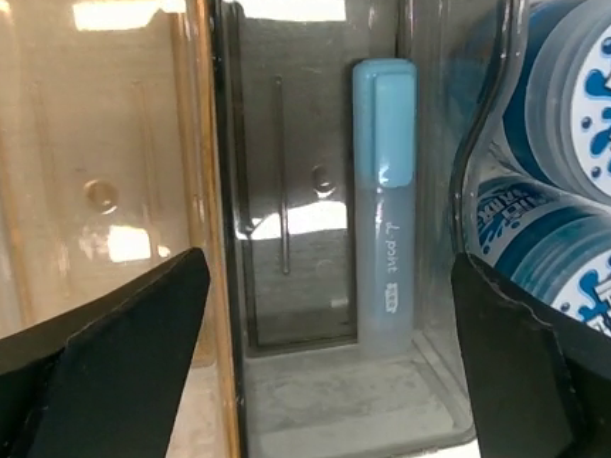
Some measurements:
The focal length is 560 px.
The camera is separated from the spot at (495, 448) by 11 centimetres.
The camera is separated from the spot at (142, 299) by 11 centimetres.
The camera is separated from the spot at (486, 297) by 11 centimetres.
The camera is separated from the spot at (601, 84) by 14 centimetres.
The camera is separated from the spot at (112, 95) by 19 centimetres.
